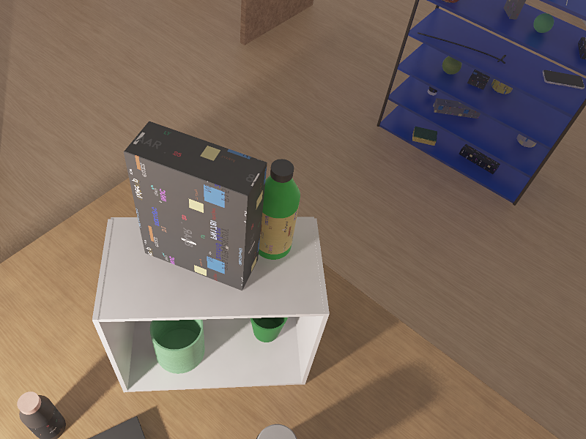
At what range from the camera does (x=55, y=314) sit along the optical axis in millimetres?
1018

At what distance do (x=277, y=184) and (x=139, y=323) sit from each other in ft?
1.613

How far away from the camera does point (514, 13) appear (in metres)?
1.951

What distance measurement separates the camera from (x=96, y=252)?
1111 mm

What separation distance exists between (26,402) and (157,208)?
1.243ft

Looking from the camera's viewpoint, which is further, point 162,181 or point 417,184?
point 417,184

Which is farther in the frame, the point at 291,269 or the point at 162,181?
the point at 291,269

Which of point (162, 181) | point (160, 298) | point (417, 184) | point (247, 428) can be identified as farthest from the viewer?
point (417, 184)

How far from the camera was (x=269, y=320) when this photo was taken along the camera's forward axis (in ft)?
3.432

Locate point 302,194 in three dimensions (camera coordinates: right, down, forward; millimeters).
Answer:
(42, -107, 2243)

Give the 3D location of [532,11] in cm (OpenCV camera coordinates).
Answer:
(91.1, -79.1, 202.0)

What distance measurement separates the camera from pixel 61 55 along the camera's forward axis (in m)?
2.620

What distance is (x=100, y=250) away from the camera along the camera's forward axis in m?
1.114

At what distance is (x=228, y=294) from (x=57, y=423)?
14.82 inches

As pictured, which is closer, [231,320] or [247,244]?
[247,244]

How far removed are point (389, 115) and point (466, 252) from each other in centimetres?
81.2

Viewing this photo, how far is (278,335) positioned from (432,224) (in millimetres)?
1345

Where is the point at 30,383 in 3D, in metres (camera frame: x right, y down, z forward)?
(-0.462, 0.290, 0.937)

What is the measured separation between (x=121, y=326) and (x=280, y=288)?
30.2 centimetres

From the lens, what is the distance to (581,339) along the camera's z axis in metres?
1.960

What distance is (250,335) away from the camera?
1.027m

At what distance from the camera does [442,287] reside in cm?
203.4

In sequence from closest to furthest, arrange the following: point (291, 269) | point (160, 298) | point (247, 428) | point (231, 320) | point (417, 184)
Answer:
point (160, 298) < point (291, 269) < point (247, 428) < point (231, 320) < point (417, 184)
